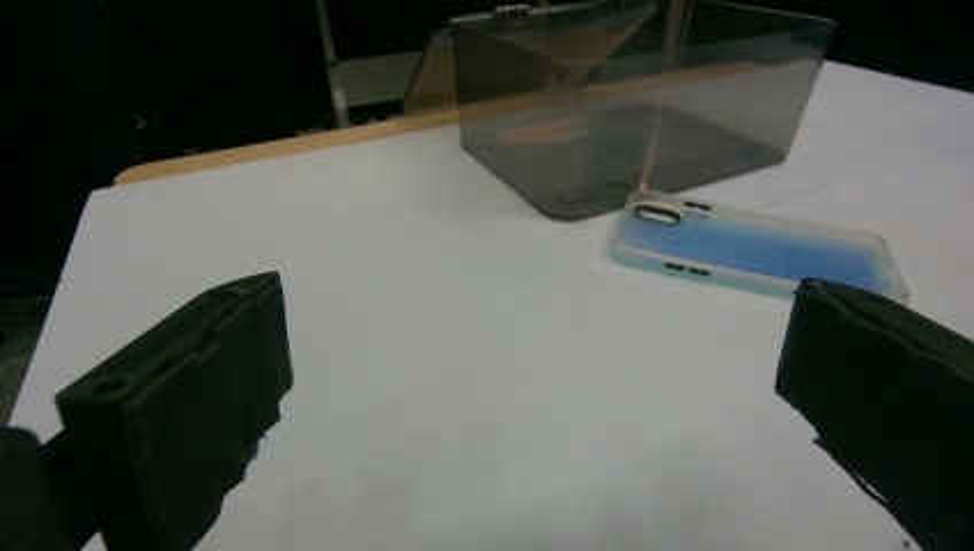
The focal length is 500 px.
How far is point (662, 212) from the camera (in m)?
0.329
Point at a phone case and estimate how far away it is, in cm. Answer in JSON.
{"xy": [688, 237], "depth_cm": 30.3}
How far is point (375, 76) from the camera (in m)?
1.734
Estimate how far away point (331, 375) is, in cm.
22.1
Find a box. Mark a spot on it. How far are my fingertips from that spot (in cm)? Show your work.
Where the fingertips would meet: at (529, 308), depth: about 11.4 cm
Box: at (623, 97), depth: about 28.4 cm
Ahead = object depth - fingertip depth = 28.4 - 11.4 = 17.0 cm
Right of the fingertips: about 6.8 cm
Down from the fingertips: about -10.9 cm
Total distance = sqrt(ahead^2 + right^2 + down^2) = sqrt(17.0^2 + 6.8^2 + (-10.9)^2) = 21.3 cm
